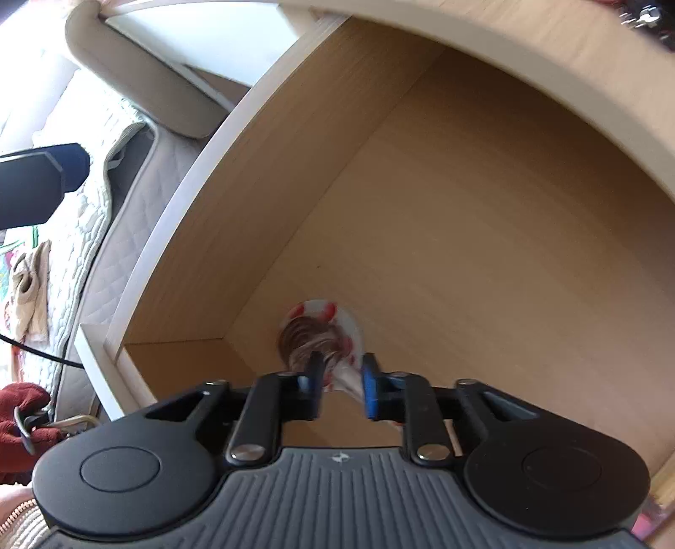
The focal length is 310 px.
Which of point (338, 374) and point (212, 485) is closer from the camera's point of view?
point (212, 485)

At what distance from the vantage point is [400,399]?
0.09 metres

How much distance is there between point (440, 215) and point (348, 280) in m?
0.07

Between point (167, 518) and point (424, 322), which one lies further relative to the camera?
point (424, 322)

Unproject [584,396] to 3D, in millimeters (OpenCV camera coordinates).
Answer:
(154, 70, 145)

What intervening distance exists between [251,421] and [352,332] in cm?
12.9

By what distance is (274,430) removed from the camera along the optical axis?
6.4cm

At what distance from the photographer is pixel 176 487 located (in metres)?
0.04

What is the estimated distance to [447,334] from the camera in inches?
6.96

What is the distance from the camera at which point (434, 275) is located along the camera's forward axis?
7.19 inches

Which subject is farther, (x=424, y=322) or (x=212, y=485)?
(x=424, y=322)

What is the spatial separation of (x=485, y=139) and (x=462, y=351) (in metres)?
0.14

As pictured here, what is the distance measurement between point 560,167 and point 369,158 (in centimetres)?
13.5

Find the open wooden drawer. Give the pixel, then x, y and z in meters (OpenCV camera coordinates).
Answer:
(464, 211), at (0.076, -0.046, 0.180)

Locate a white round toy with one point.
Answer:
(320, 333)

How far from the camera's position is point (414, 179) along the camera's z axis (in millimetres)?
191

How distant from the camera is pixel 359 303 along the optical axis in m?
0.19

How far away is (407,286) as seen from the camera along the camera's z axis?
18.7cm

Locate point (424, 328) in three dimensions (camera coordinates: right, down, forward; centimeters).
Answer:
(4.9, 2.5, 18.1)

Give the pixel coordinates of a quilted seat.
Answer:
(106, 219)
